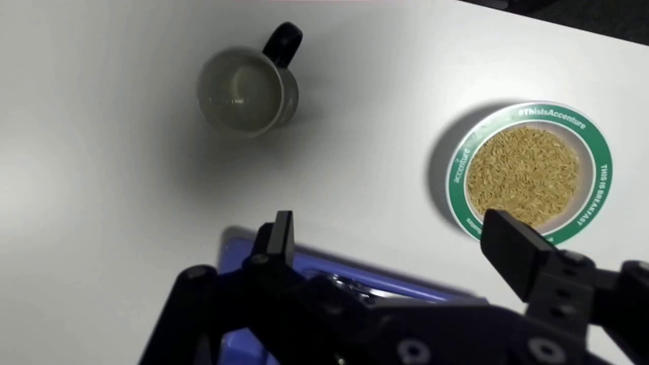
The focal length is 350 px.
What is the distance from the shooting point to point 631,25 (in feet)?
3.433

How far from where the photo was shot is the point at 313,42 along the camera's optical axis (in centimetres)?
40.7

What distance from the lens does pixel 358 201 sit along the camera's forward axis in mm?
445

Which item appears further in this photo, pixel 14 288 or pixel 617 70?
pixel 14 288

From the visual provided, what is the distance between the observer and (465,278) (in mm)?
449

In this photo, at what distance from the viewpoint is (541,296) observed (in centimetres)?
9.2

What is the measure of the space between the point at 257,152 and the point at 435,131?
22.0cm

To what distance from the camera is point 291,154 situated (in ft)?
1.446

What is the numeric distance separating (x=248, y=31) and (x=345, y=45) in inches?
4.61

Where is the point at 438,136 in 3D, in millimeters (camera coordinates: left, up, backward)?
(-142, 54, -414)

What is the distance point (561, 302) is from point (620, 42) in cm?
42.2

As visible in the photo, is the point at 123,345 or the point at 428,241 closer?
the point at 428,241

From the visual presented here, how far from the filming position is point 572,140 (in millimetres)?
362

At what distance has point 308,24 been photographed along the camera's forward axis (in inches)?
15.85

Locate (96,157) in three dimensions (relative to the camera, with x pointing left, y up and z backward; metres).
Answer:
(0.305, 0.033, -0.475)

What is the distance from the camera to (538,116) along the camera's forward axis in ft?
1.155

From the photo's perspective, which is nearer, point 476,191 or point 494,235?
point 494,235

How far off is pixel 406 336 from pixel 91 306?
0.613 meters

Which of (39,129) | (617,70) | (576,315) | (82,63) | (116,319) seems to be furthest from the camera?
(116,319)

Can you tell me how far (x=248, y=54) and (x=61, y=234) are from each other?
404 mm

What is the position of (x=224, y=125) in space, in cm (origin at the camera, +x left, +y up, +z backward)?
(10.4, 6.2, -38.1)

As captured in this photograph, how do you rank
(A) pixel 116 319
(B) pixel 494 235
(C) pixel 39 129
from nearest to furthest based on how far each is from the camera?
1. (B) pixel 494 235
2. (C) pixel 39 129
3. (A) pixel 116 319

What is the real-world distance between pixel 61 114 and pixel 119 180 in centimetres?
11.4
